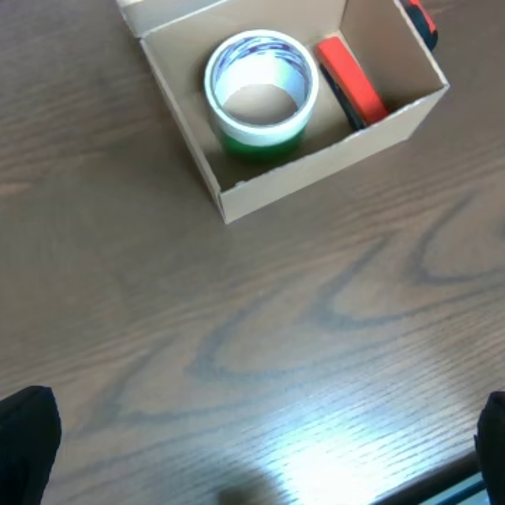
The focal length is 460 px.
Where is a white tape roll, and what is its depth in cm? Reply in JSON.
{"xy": [260, 56], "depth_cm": 38.8}
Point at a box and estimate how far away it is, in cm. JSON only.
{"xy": [180, 27], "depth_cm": 34.7}
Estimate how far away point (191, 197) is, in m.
0.42
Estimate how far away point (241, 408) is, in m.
0.39
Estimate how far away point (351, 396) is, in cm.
39.3
